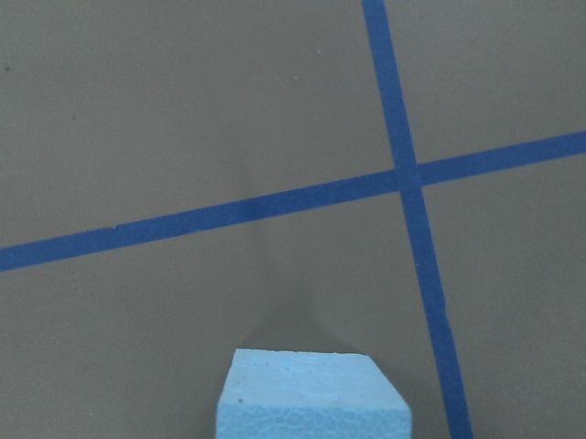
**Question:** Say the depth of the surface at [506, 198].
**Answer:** roughly 19.1 centimetres

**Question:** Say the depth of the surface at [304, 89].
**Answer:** roughly 18.9 centimetres

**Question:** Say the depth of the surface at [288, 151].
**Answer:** roughly 18.9 centimetres

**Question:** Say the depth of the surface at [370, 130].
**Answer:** roughly 19.0 centimetres

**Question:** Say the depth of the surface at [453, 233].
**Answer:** roughly 19.0 centimetres

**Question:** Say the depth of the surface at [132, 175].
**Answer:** roughly 18.7 centimetres

